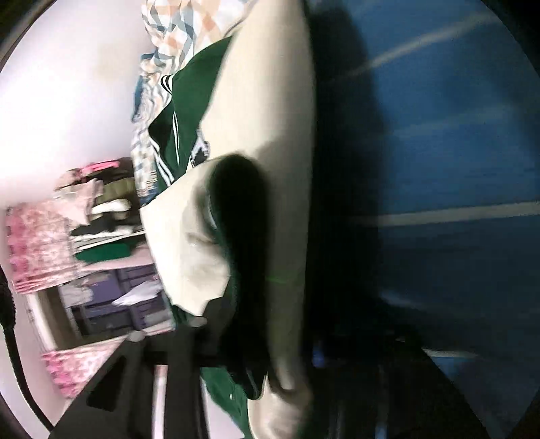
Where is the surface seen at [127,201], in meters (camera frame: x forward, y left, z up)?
(1.571, 1.285, 0.254)

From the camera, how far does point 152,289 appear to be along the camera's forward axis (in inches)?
76.63

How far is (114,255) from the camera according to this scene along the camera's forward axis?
160.3 centimetres

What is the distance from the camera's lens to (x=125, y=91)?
2.287 ft

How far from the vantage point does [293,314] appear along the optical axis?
8.6 centimetres

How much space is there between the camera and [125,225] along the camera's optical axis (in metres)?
1.612

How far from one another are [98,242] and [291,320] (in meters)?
2.138

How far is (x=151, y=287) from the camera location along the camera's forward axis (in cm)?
194.8

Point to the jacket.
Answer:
(182,111)

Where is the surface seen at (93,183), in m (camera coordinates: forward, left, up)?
(1.448, 1.693, 0.437)

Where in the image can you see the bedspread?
[456,152]

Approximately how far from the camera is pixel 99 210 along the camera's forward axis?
142.3cm

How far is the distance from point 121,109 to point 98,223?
45.74 inches

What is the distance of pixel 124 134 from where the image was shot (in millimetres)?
1066
